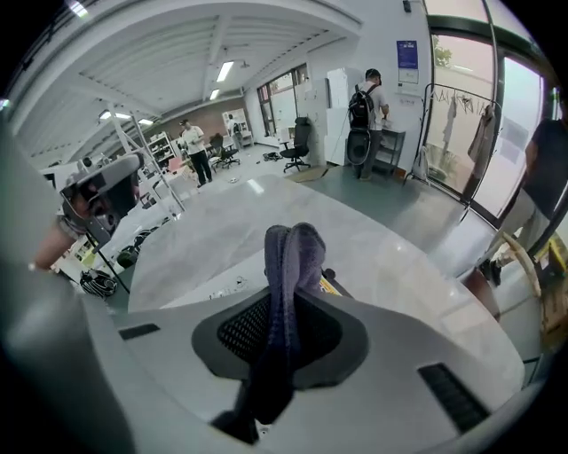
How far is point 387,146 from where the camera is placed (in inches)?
57.28

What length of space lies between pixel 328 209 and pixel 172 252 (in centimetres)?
47.0

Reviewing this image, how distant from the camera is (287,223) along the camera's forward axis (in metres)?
0.347

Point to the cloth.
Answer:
(289, 257)

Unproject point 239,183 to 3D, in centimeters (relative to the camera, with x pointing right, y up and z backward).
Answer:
(-100.1, 87.2, -285.3)

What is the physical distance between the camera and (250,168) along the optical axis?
347.3 centimetres

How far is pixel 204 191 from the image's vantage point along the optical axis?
2819mm

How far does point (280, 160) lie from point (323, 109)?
6.144 feet

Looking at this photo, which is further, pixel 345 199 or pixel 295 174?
pixel 295 174

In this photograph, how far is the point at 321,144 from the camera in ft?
7.725

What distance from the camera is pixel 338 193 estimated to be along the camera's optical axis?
161.4 cm

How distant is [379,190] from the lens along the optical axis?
1537mm

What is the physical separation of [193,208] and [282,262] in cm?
53.9

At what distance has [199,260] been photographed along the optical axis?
29.4cm

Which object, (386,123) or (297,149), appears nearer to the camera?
(386,123)

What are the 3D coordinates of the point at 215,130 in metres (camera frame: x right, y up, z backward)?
(-2.640, 3.507, -4.242)

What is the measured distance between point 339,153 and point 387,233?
228.8 cm

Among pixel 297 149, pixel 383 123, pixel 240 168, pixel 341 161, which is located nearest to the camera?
pixel 383 123
